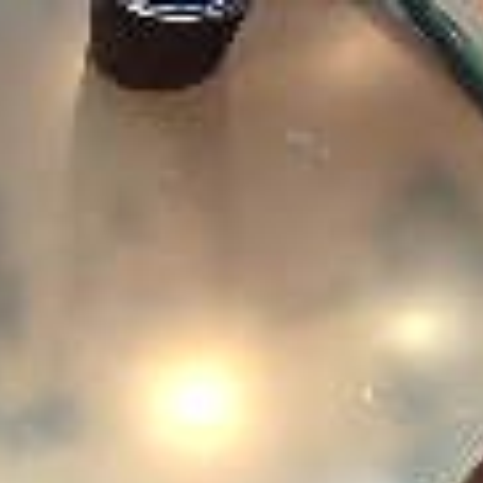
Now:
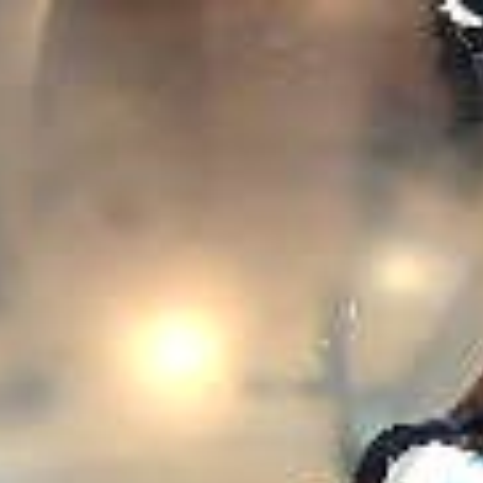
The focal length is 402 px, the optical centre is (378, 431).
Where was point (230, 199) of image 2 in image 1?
[258, 293]
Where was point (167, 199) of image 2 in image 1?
[199, 294]
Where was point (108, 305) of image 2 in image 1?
[145, 393]
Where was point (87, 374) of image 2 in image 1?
[124, 456]
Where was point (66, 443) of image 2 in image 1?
out of view
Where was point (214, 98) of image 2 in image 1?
[242, 195]
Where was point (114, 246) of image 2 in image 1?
[150, 338]
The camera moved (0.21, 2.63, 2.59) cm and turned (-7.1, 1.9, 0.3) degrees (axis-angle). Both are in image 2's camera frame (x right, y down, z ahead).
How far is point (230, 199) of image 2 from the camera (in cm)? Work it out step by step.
Match in image 1: (258, 293)
Lens distortion: too large to triangulate
Estimated depth ≈ 27.0 cm
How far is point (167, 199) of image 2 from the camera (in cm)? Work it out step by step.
Match in image 1: (199, 294)
Lens distortion: too large to triangulate
Estimated depth ≈ 24.3 cm
